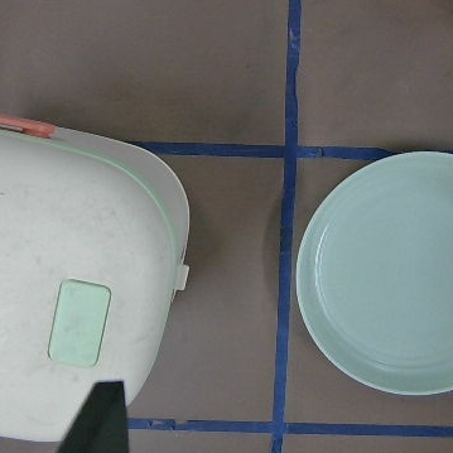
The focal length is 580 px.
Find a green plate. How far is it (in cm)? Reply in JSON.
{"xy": [422, 265], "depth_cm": 48.7}
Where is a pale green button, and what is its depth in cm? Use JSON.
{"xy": [82, 307], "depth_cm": 30.3}
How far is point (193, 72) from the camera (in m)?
0.47
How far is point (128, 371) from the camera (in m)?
0.31
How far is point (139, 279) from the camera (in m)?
0.31
